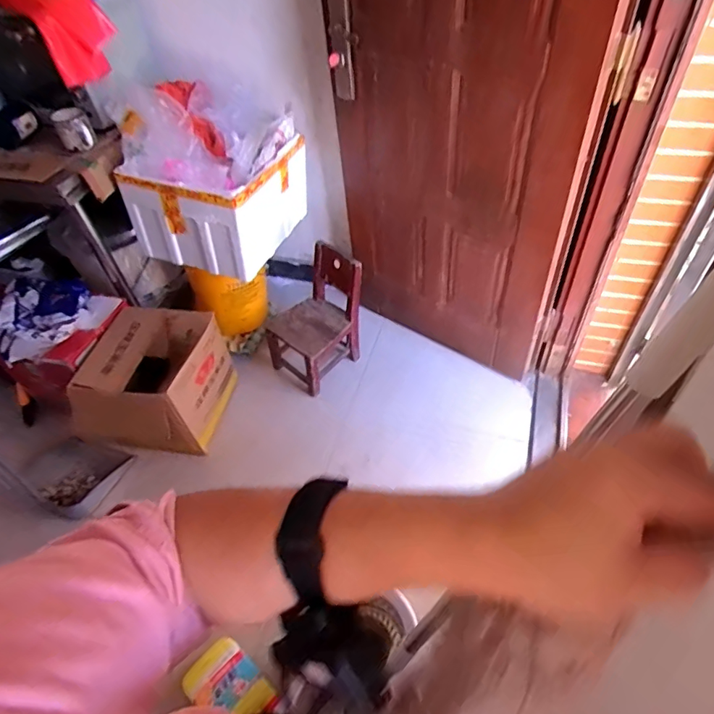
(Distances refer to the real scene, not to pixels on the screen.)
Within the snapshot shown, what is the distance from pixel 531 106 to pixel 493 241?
0.367m

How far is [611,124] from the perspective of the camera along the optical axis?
106.7 cm

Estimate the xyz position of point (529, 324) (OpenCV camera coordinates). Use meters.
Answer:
(0.531, -0.101, 1.485)

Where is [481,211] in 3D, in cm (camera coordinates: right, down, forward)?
(34.2, -39.7, 132.2)

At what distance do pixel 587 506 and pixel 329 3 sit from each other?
1431 mm

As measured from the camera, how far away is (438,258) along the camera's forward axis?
5.075ft

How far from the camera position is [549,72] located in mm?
1019

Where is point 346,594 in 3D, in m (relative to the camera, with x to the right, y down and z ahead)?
(-0.006, 0.129, 0.263)

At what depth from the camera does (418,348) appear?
6.301 ft

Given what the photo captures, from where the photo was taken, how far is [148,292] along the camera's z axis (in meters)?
1.811

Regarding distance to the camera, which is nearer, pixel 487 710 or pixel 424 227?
pixel 487 710

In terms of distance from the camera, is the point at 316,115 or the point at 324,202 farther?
the point at 324,202

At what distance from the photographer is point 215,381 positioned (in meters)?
1.560

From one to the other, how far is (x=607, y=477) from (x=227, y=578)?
20.7 cm

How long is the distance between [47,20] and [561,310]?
1.718 meters

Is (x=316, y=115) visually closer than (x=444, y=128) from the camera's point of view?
No

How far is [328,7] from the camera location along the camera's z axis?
1248 mm

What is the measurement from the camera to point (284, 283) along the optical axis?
2093 millimetres

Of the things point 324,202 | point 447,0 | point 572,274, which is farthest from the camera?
point 324,202

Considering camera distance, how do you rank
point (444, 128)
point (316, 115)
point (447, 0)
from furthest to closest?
1. point (316, 115)
2. point (444, 128)
3. point (447, 0)

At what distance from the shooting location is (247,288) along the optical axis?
173.0cm

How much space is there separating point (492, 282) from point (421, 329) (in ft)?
1.475

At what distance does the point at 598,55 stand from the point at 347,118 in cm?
74.2
